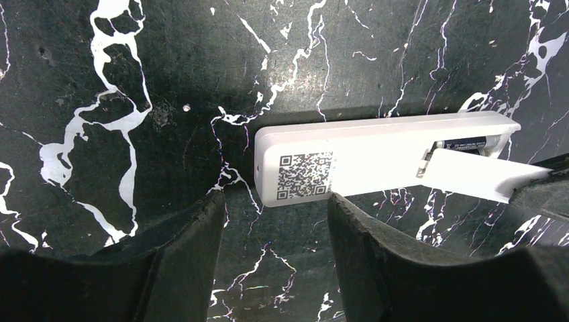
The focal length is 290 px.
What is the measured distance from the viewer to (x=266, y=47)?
0.12m

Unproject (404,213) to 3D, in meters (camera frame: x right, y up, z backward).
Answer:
(0.091, -0.036, -0.210)

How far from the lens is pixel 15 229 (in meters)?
0.13

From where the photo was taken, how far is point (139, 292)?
6.0 cm

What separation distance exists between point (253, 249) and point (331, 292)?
9.9cm

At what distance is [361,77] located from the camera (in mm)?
139

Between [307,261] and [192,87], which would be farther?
[307,261]

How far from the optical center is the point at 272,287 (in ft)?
0.69

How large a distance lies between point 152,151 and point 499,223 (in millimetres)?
301

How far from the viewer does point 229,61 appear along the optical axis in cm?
11.7

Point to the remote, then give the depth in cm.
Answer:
[376,151], 13.7 cm

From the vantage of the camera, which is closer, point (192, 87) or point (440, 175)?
point (192, 87)

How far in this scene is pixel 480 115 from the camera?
16.1 cm

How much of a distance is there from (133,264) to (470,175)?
152 millimetres

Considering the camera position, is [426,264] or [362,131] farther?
[362,131]

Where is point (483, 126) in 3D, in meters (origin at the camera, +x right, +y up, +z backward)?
(0.105, 0.019, -0.148)

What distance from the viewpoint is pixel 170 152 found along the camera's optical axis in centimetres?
13.0
